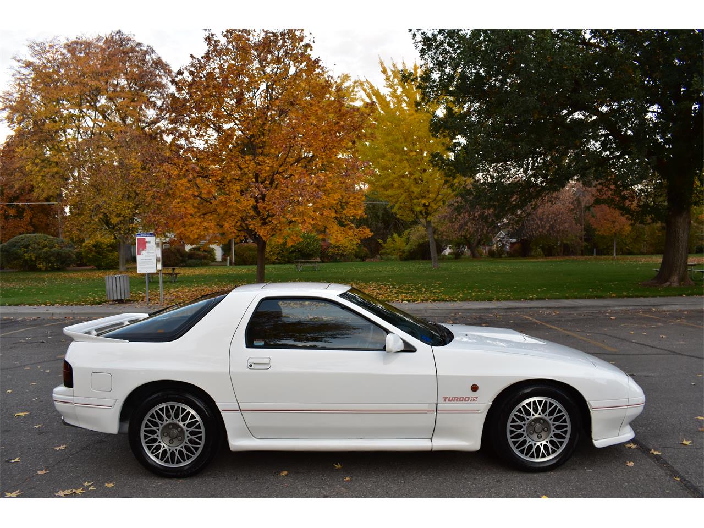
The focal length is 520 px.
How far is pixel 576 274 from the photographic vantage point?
77.0 feet

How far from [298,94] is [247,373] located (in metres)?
14.5

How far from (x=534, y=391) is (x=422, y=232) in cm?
4071

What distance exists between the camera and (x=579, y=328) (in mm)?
10344

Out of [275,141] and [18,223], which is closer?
[275,141]

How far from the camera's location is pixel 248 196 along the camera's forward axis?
627 inches

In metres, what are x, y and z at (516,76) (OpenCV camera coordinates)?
(4.88, -5.54, 15.48)

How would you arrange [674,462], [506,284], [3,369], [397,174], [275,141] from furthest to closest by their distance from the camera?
[397,174] → [506,284] → [275,141] → [3,369] → [674,462]

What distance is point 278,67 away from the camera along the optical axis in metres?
17.5

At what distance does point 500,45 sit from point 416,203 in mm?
13263

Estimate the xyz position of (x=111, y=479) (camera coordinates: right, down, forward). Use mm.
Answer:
(-1738, 1559, 3777)

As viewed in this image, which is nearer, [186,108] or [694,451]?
[694,451]

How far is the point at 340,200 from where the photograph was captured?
1756 centimetres

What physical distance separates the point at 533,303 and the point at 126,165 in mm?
22946

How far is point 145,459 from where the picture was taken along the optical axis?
12.4 ft

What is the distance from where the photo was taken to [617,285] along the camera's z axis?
59.5 ft

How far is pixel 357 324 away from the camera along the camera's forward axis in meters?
3.96

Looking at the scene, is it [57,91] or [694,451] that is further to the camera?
[57,91]

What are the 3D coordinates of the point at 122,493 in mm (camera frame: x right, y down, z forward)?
(-1555, 1555, 3549)

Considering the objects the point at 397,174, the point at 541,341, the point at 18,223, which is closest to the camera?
the point at 541,341

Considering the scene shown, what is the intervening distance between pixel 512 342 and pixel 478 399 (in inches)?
31.0

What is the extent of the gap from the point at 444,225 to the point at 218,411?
41.4m

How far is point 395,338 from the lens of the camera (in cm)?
375
